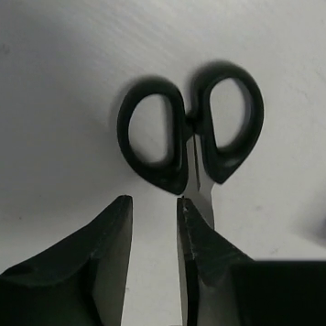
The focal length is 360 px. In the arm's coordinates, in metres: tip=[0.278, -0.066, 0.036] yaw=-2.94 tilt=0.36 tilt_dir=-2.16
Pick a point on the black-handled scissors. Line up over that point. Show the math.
Black-handled scissors: at (191, 130)
Going straight down, the gripper lands at: (142, 173)
Error right in the picture ≈ 0.023 m
Error up in the picture ≈ 0.021 m
Picture right, in the arm's axes = (cos(yaw), sin(yaw)) = (cos(-2.94), sin(-2.94)) = (-0.980, -0.200)
Picture up, in the arm's axes = (-sin(yaw), cos(yaw)) = (0.200, -0.980)
Move = error right · picture right + error up · picture up = 0.023 · (-0.980, -0.200) + 0.021 · (0.200, -0.980) = (-0.018, -0.025) m
New position = tip + move = (0.278, -0.066) + (-0.018, -0.025) = (0.260, -0.091) m
Distance to move = √((-0.018)² + (-0.025)²) = 0.031 m
Already lined up (within 0.02 m)? 0.031 ≥ 0.02, so no
